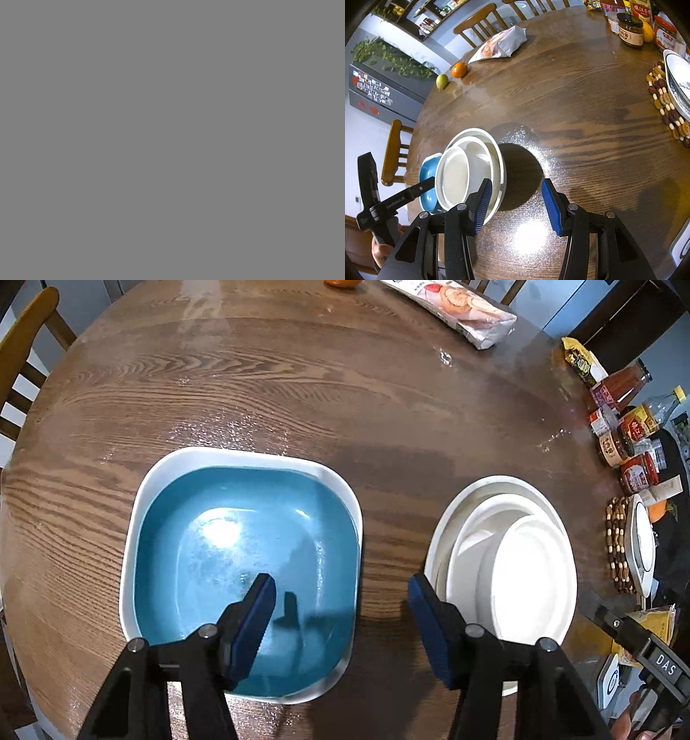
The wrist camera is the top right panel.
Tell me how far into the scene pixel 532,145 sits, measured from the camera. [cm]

19.0 centimeters.

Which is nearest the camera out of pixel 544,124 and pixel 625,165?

Pixel 625,165.

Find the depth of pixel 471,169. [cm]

13.6 centimeters.

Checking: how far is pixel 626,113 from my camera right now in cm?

13.0 centimeters.

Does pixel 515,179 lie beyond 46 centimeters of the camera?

No.

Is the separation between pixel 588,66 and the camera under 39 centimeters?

Yes.

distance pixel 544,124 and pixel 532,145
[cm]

3.5 centimeters.

